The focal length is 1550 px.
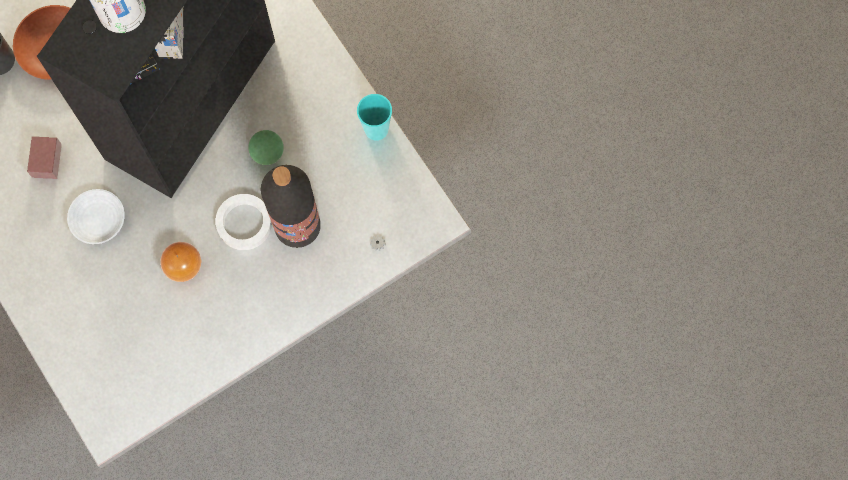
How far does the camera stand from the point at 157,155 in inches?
109.70

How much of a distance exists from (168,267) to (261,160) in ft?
0.877

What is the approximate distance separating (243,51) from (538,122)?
0.883 m

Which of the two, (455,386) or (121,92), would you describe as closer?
(121,92)

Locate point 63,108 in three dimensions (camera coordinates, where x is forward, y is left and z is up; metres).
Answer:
(3.001, 0.696, 0.254)

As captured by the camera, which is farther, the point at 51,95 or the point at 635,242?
the point at 635,242

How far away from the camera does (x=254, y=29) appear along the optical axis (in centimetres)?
301.9

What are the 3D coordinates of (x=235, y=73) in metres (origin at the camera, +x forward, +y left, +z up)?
(3.011, 0.365, 0.323)

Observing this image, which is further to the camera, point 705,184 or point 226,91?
point 705,184

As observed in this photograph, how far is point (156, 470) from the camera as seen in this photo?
3.437m

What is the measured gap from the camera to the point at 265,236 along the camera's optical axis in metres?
2.912

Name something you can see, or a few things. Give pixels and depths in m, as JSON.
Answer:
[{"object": "block", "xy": [44, 157], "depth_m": 2.933}, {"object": "ball", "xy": [266, 147], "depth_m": 2.908}]

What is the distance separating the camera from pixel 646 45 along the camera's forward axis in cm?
369.5

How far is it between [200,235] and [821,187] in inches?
59.16

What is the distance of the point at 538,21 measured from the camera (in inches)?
146.21

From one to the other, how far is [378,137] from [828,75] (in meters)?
1.278

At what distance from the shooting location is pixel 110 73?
8.074ft

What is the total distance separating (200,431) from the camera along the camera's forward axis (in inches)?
136.18
